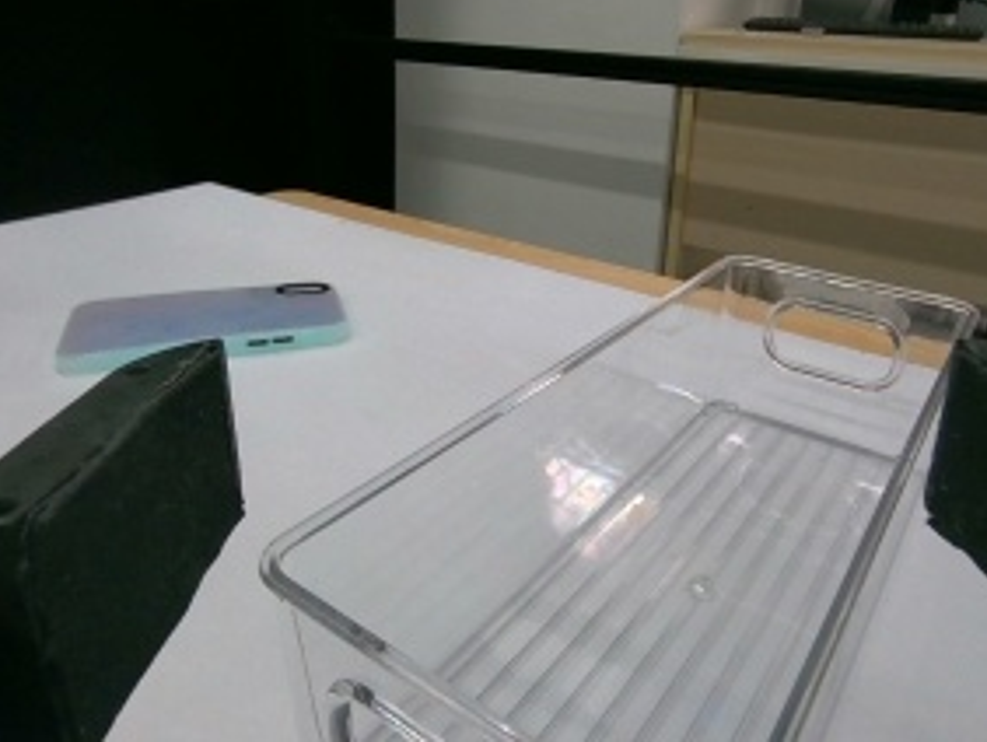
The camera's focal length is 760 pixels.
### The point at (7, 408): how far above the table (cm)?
0.0

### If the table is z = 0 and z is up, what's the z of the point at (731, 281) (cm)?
6.4

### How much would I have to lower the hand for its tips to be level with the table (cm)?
12.3

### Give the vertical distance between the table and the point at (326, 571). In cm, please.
5.9

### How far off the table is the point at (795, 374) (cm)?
2.3

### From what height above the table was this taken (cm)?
17.3

